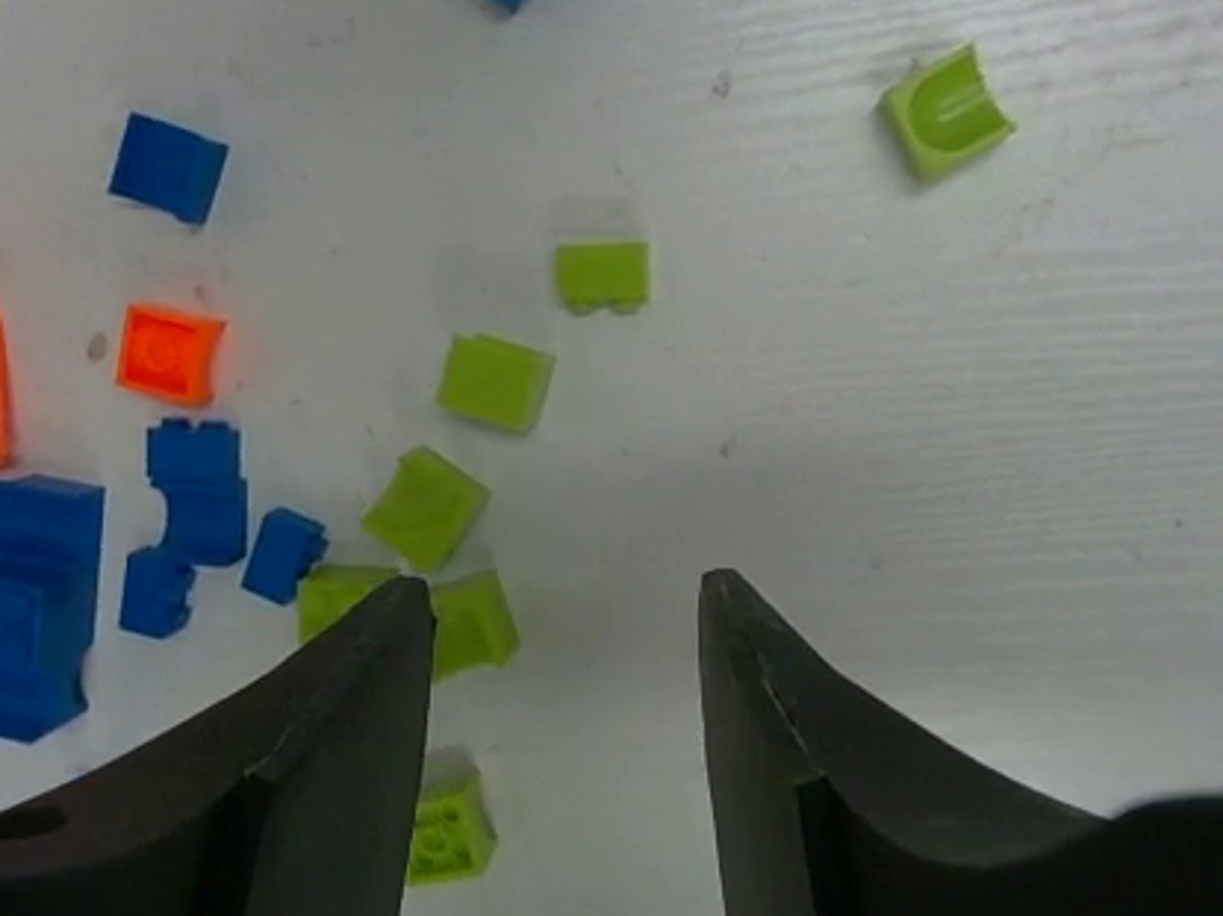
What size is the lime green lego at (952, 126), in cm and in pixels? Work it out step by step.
True size: about 1.6 cm
Edges: (925, 71), (970, 161)
Apparent size = sqrt((970 - 925)^2 + (161 - 71)^2) = 101 px
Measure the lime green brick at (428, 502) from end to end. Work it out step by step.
True size: about 1.9 cm
Edges: (396, 552), (453, 466)
Apparent size = sqrt((453 - 396)^2 + (552 - 466)^2) = 103 px
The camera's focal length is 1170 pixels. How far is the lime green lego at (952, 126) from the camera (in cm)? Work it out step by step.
Distance = focal length * true size / apparent size = 1170 * 1.6 / 101 = 18.5 cm
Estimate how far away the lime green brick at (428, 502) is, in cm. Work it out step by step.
Distance = focal length * true size / apparent size = 1170 * 1.9 / 103 = 21.6 cm
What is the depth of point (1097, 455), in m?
0.20
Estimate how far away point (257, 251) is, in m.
0.22
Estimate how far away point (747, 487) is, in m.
0.21
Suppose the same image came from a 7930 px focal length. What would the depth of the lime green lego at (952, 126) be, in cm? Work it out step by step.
Distance = focal length * true size / apparent size = 7930 * 1.6 / 101 = 125.6 cm
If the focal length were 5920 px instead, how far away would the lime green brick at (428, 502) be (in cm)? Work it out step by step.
Distance = focal length * true size / apparent size = 5920 * 1.9 / 103 = 109.2 cm
